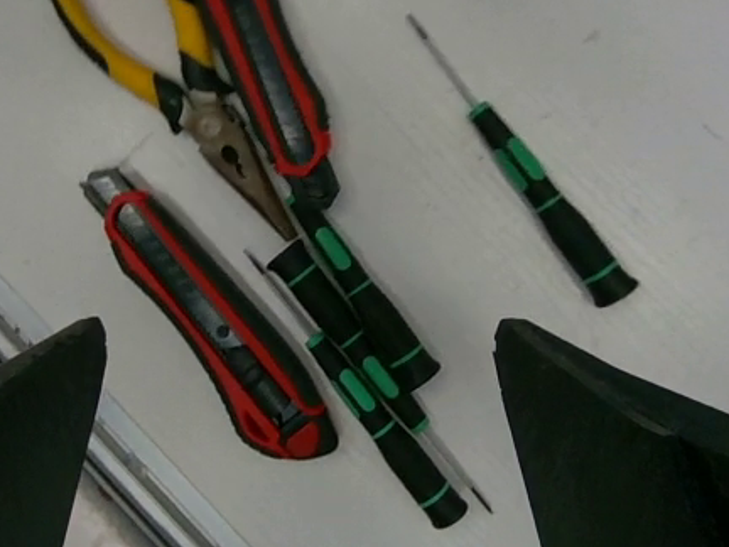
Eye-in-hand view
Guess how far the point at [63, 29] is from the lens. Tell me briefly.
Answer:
About 286 millimetres.
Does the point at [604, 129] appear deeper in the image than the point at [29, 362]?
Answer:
yes
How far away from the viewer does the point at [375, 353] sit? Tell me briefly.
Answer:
About 287 millimetres from the camera.
